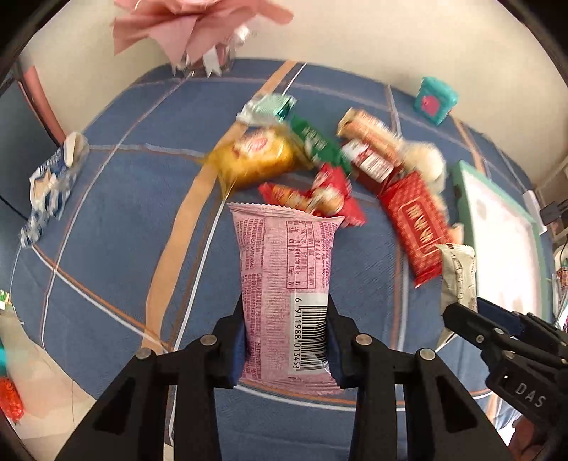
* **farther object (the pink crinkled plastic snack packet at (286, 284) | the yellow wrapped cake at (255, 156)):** yellow wrapped cake
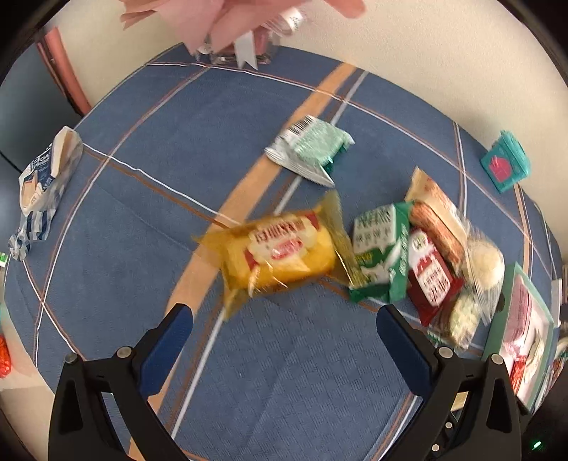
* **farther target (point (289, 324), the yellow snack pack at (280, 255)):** point (289, 324)
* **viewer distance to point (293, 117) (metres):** 0.22
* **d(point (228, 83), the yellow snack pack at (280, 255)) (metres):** 0.27
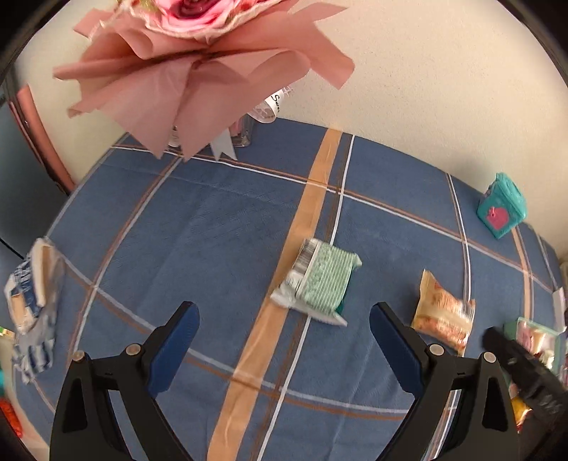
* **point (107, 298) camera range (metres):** 0.18
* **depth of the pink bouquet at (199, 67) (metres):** 0.14
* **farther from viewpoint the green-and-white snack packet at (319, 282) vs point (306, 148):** point (306, 148)
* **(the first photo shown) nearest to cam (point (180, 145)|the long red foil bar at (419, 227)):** long red foil bar at (419, 227)
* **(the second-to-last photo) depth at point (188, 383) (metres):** 0.14
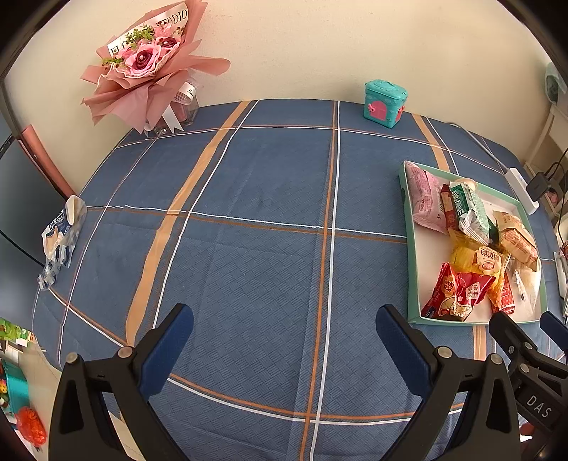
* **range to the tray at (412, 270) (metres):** 0.21
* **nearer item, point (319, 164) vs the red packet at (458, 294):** red packet at (458, 294)
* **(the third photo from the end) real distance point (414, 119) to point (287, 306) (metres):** 0.31
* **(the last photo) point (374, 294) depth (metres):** 0.21
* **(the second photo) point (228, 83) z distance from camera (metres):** 0.24
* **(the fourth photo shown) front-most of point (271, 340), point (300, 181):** point (271, 340)
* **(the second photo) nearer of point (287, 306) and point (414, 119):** point (287, 306)
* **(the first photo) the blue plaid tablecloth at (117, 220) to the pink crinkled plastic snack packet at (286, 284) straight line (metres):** 0.21
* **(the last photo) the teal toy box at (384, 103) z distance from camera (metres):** 0.33
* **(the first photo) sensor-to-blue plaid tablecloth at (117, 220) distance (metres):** 0.18
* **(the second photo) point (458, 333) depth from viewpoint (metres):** 0.14
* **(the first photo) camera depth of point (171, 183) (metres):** 0.20
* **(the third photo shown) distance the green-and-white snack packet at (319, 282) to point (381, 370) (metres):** 0.11
